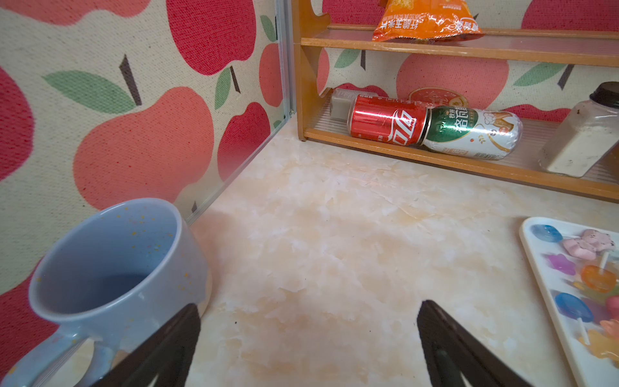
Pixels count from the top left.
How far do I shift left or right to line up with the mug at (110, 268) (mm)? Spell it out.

left by one hundred seventy-one millimetres

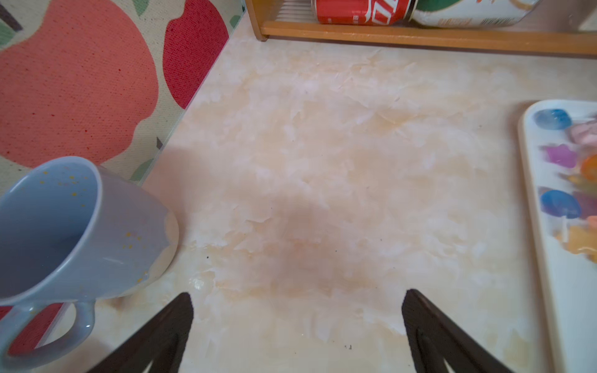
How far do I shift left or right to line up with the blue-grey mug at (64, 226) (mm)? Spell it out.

left by one hundred ninety-six millimetres

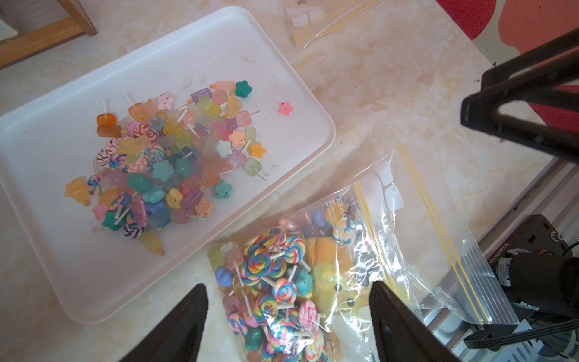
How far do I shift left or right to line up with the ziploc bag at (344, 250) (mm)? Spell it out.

right by sixty-three millimetres

